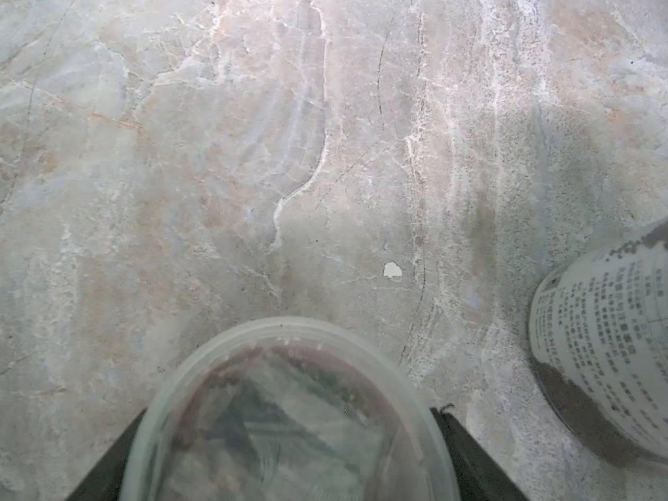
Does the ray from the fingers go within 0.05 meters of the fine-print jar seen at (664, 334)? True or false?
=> False
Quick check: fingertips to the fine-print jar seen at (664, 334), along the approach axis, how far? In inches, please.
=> About 0.8 inches along the axis.
